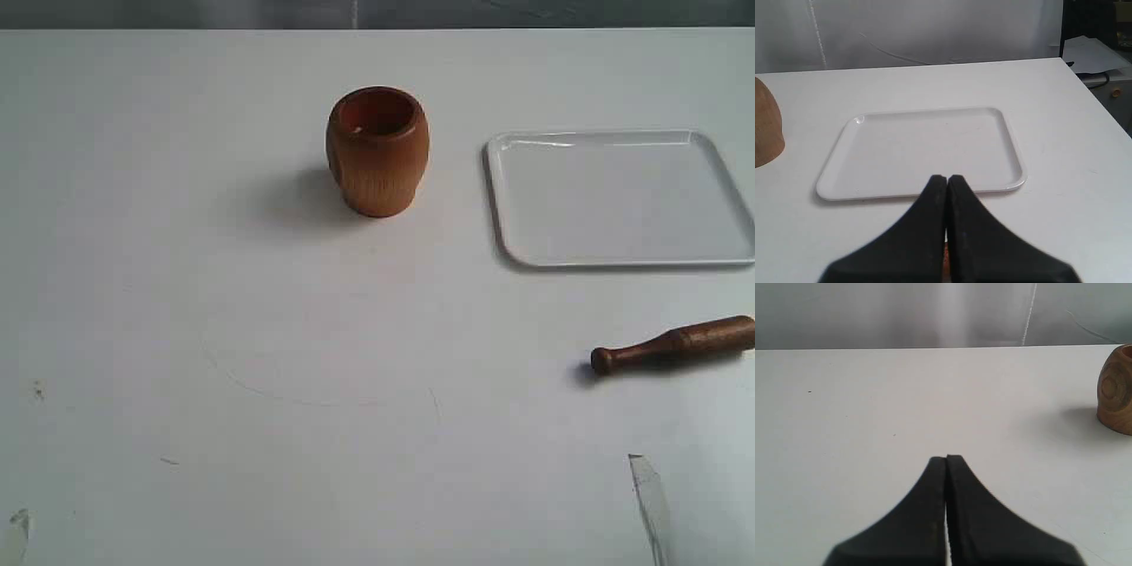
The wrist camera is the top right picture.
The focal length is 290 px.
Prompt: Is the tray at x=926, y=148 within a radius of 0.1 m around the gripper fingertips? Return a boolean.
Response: false

